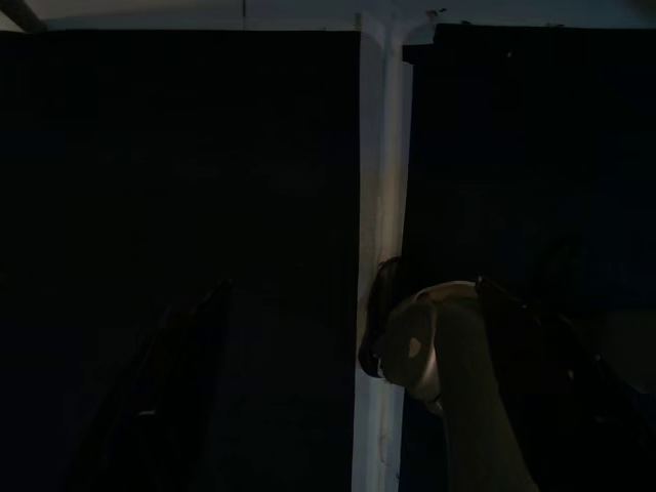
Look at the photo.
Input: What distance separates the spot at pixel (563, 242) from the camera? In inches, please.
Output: 23.6 inches
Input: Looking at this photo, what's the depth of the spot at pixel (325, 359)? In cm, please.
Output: 62.8 centimetres
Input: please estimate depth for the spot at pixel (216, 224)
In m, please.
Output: 0.565 metres
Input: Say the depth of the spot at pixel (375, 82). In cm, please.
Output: 53.6 centimetres
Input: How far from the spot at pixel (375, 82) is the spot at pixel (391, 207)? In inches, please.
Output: 6.4 inches
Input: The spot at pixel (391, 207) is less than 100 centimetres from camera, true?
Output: yes
